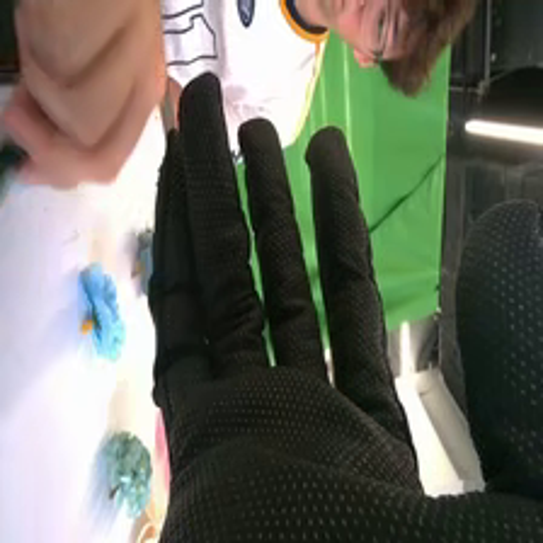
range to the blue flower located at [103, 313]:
0.237 metres
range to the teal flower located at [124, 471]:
0.247 metres
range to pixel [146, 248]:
0.329 metres
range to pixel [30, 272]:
0.181 metres
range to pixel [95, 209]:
0.248 metres
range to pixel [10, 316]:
0.167 metres
